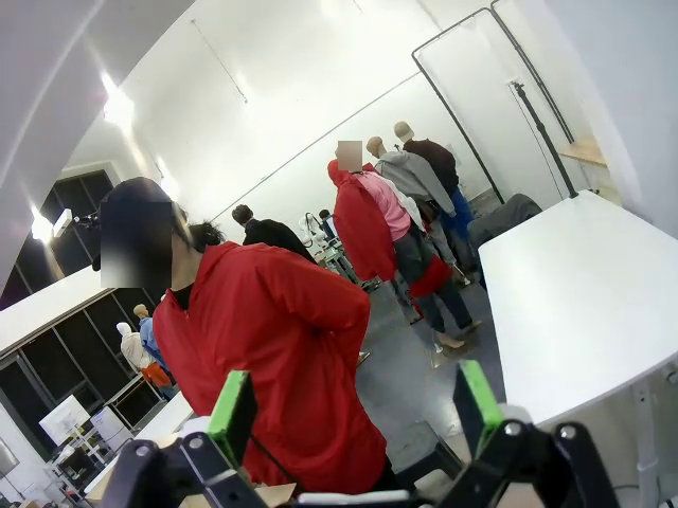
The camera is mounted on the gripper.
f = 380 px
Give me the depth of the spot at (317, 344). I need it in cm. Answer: It's about 86.4 centimeters away.
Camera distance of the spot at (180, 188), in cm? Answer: Around 576.7 centimeters.
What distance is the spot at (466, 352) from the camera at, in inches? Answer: The spot at (466, 352) sits about 97.8 inches away.
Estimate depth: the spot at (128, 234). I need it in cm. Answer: The depth is 72.2 centimeters.
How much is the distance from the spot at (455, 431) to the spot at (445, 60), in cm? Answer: I'd say 333.6 centimeters.
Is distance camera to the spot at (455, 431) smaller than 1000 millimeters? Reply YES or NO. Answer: NO
